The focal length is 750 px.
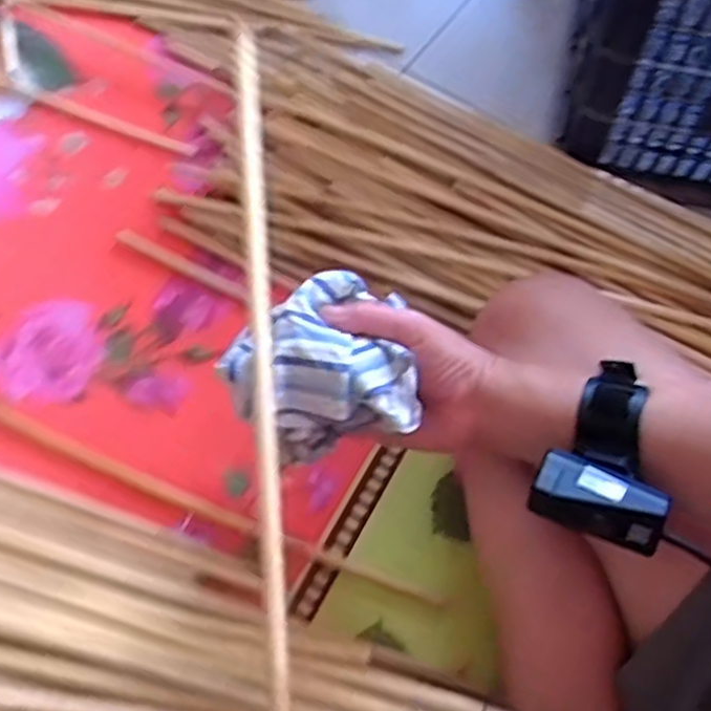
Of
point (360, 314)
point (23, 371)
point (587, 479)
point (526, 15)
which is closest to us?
point (587, 479)

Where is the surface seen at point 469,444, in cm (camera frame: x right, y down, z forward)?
(7.1, 5.2, 47.6)

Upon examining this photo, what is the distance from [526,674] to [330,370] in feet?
0.735

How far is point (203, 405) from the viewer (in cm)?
63.5

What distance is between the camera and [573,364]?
0.464 meters

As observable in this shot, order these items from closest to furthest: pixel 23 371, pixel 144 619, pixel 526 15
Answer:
pixel 144 619 → pixel 23 371 → pixel 526 15

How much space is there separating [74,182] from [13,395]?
0.194 meters

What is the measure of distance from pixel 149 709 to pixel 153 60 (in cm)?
55.2

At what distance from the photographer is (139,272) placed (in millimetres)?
675

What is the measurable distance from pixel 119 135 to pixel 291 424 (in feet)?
1.323

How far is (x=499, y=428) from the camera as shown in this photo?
0.459 meters

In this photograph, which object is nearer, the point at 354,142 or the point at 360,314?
the point at 360,314

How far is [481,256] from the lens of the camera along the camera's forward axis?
0.620 meters

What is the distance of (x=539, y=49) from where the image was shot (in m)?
0.732

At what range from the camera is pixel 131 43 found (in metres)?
0.745

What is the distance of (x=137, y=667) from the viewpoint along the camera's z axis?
20.10 inches

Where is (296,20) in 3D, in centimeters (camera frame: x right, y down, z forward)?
(-6.3, -34.7, 74.9)

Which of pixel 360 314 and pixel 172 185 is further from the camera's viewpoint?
pixel 172 185

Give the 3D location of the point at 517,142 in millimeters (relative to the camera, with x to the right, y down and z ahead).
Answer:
(150, -198, 666)

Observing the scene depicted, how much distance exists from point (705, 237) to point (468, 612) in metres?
0.362

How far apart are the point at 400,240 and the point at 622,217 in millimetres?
196

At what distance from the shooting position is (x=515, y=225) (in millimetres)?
624

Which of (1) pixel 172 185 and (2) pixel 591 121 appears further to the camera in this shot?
(1) pixel 172 185
